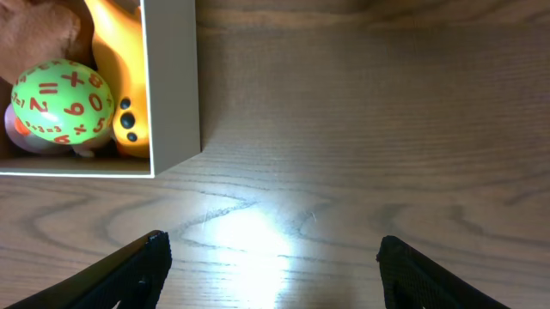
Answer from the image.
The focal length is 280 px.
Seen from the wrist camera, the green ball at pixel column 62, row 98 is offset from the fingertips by 0.15 meters left.
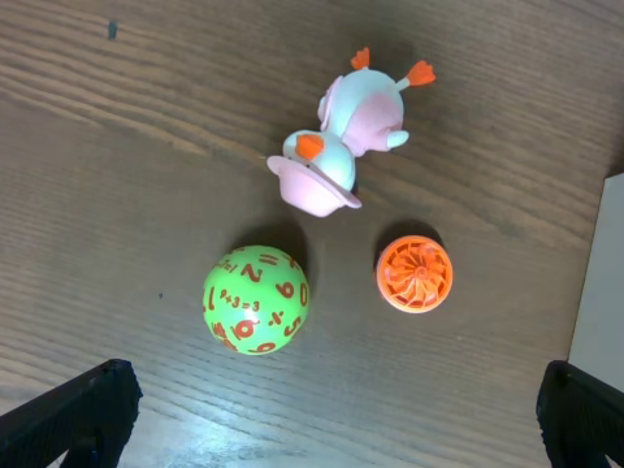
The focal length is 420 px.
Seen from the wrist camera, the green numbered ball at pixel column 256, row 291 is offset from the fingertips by 0.04 meters left.
